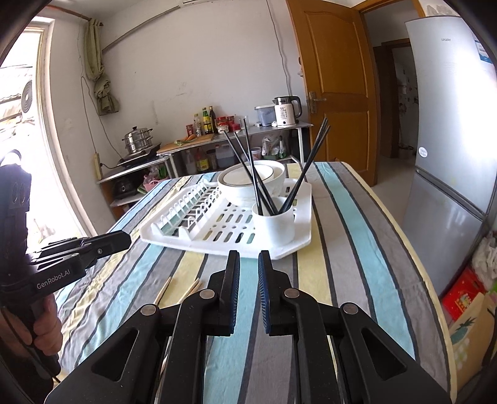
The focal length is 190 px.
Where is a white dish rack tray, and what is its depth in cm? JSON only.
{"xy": [201, 226], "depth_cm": 39.8}
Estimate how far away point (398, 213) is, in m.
1.327
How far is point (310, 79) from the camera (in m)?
1.196
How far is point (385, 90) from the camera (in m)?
1.917
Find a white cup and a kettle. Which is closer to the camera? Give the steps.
White cup: at (273, 230), depth ≈ 29.4 cm
Kettle: at (283, 108), depth ≈ 124.1 cm
Comparison: 29.4 < 124.1
Closer to the camera: white cup
